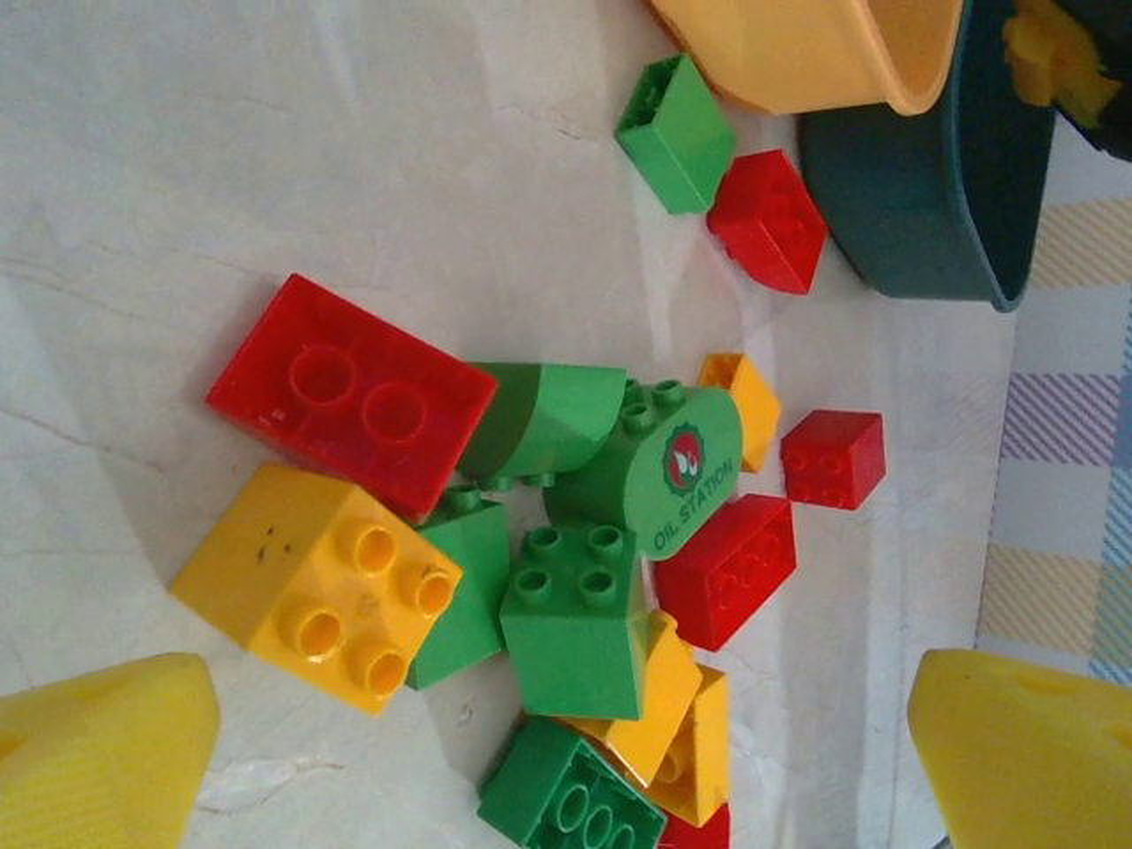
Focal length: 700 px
Does the yellow brick seen at (x=319, y=582) surpass 1.9 cm in width?
a: Yes
b: No
Answer: a
In the real world, how wide is the red brick seen at (x=349, y=391)?
a: 3.2 cm
b: 5.8 cm
Answer: a
I need the length of the yellow brick seen at (x=319, y=582).
a: 9.0 cm
b: 4.6 cm
c: 17.3 cm
Answer: b
How long is the red brick seen at (x=349, y=391) please?
a: 9.2 cm
b: 2.5 cm
c: 17.7 cm
d: 4.8 cm
Answer: d
Is the yellow brick seen at (x=319, y=582) farther from the camera than the green brick seen at (x=573, y=619), or is it the other way around?
a: the green brick
b: the yellow brick
Answer: a
